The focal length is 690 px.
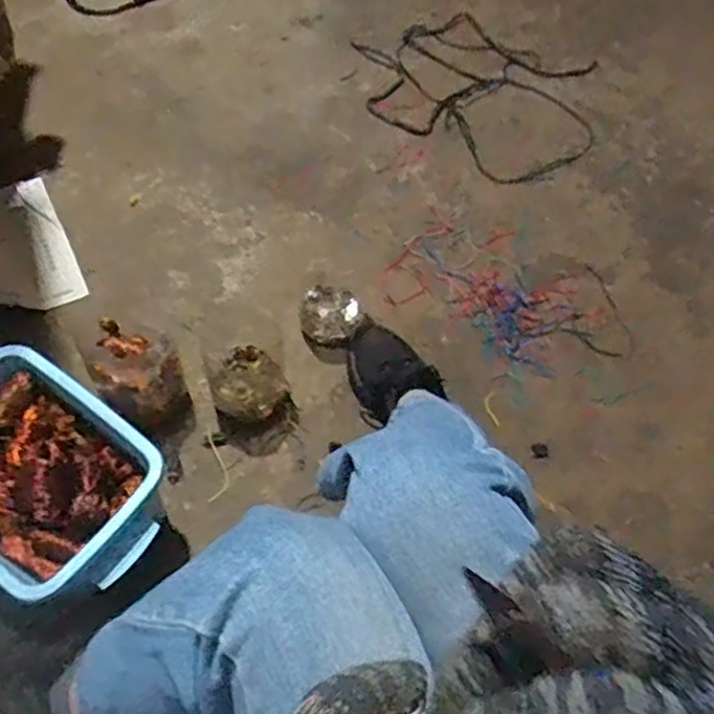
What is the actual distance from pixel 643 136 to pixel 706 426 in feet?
1.696

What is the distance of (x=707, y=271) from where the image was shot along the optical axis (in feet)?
3.645

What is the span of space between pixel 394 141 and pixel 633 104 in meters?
0.457

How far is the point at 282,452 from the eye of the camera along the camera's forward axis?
90.8cm

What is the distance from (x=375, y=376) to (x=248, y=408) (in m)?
0.180

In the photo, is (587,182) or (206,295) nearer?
(206,295)

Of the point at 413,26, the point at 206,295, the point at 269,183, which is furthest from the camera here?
the point at 413,26

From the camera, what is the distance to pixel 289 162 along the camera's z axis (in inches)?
45.01

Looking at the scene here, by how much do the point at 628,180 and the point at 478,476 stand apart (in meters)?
0.870

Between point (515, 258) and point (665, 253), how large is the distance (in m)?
0.260

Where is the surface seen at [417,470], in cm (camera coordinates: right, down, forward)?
(4.0, 7.5, 45.1)

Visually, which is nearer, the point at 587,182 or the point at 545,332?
the point at 545,332

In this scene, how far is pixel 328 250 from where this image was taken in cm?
107.8

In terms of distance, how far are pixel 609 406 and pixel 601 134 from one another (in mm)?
519

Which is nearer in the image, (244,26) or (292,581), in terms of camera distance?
(292,581)

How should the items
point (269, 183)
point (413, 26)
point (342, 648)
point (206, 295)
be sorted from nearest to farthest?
point (342, 648), point (206, 295), point (269, 183), point (413, 26)

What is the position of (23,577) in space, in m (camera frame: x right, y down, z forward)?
(-0.345, 0.228, 0.703)

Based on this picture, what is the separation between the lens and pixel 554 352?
100.7cm

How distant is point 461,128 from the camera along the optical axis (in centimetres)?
119.1

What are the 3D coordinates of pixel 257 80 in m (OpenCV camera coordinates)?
(-0.179, -0.496, 1.226)

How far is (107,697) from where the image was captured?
1.809 feet

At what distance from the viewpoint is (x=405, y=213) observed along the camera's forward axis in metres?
1.110

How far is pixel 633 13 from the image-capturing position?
1.388 meters
